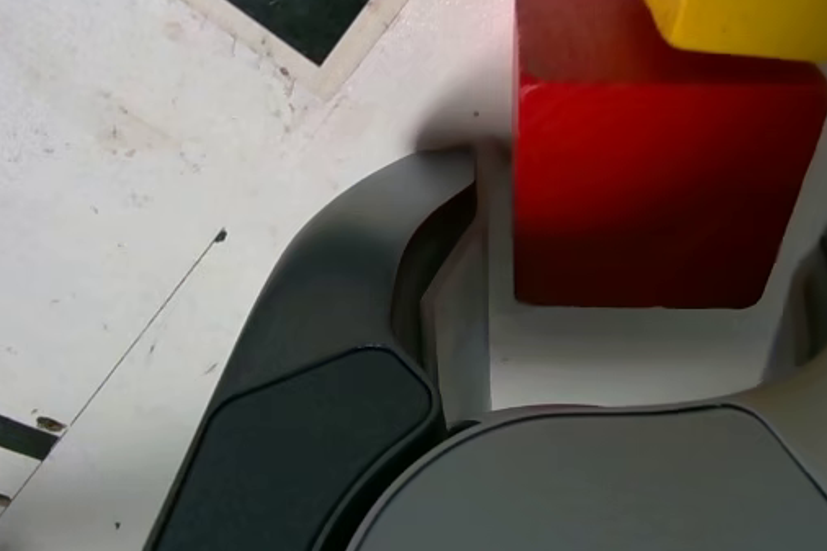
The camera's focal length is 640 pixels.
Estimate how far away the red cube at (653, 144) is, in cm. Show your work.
Real size ≈ 4.2 cm
Edge pixels: (513, 143), (814, 147)
Apparent size = √((814 − 513)² + (147 − 143)²) = 301 px
Depth = focal length × real size / apparent size = 640 × 4.2 / 301 = 8.9 cm
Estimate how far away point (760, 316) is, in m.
0.16
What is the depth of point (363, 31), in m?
0.12
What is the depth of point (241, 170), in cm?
13.9
